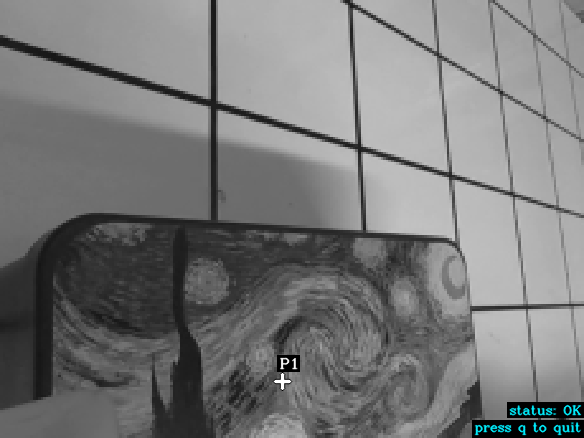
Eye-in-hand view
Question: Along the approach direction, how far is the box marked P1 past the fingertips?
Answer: Approx. 1.8 inches

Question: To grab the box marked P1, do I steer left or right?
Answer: Left

